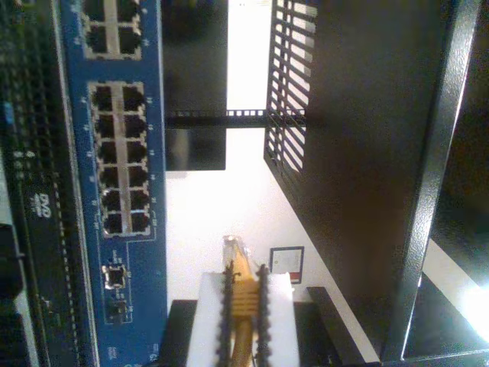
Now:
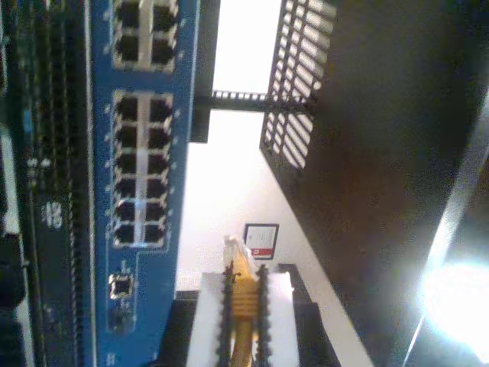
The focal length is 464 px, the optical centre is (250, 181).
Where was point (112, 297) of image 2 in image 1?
[107, 287]
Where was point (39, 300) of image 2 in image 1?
[36, 292]
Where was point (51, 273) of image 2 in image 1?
[45, 264]
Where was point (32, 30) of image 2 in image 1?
[6, 29]
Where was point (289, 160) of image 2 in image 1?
[289, 165]
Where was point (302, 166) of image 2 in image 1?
[300, 166]
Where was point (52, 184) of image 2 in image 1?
[38, 175]
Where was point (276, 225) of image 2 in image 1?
[301, 248]
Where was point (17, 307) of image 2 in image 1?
[15, 300]
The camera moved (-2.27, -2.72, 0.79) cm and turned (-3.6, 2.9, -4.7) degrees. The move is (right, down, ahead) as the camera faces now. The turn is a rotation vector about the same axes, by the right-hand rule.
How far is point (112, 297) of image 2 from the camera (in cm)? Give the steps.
Same point in image 1: (107, 287)
Lens distortion: small
With the camera's turn undone = (107, 287) rotated by (3.6, -2.9, 4.7) degrees = (76, 245)
Disparity in y = 245 - 297 = -52 px
Pixels from centre = 245 - 181 = 64 px
Depth = (focal length * move down - pixels from centre * move ahead) / disparity = (464 * (-2.72) - 64 * 0.79) / (-52) = (-1262.08 - 50.56) / (-52) = -1312.64 / (-52) = 25.2 cm
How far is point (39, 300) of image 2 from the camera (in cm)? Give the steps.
Same point in image 1: (36, 292)
Lens distortion: small
With the camera's turn undone = (36, 292) rotated by (3.6, -2.9, 4.7) degrees = (2, 245)
Disparity in y = 245 - 300 = -55 px
Pixels from centre = 245 - 181 = 64 px
Depth = (focal length * move down - pixels from centre * move ahead) / disparity = (464 * (-2.72) - 64 * 0.79) / (-55) = (-1262.08 - 50.56) / (-55) = -1312.64 / (-55) = 23.9 cm
